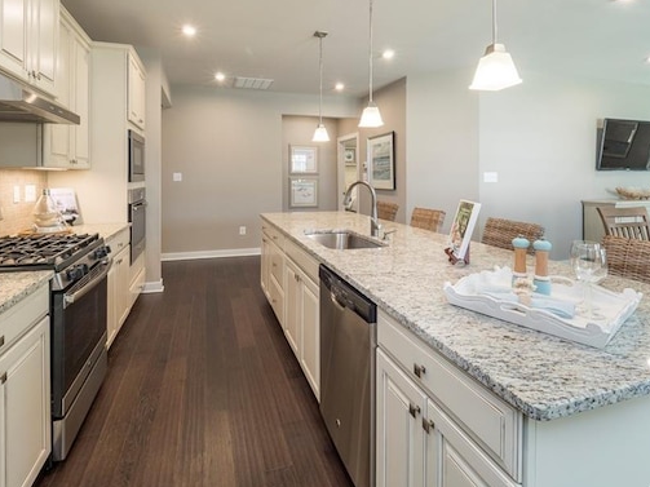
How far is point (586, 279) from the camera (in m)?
1.14
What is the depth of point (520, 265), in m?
1.25
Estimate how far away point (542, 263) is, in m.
1.20
